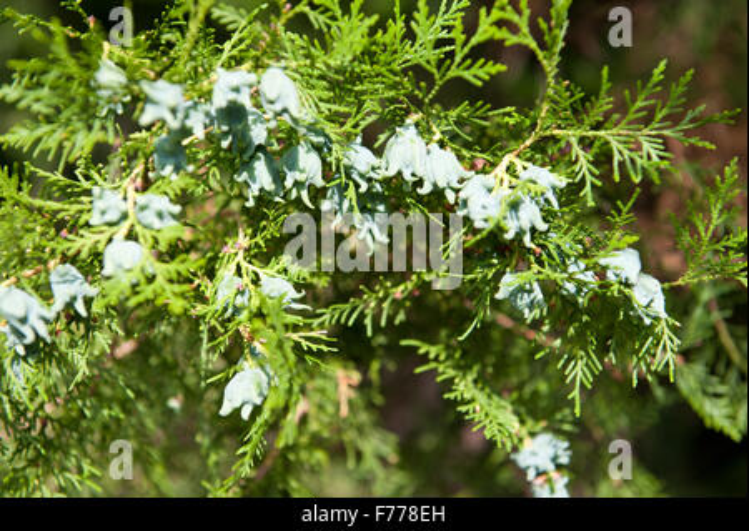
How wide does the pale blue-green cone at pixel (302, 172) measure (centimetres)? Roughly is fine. Somewhere near 1 centimetre.
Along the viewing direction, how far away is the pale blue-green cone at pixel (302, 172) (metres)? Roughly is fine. Estimated at 0.23 metres.
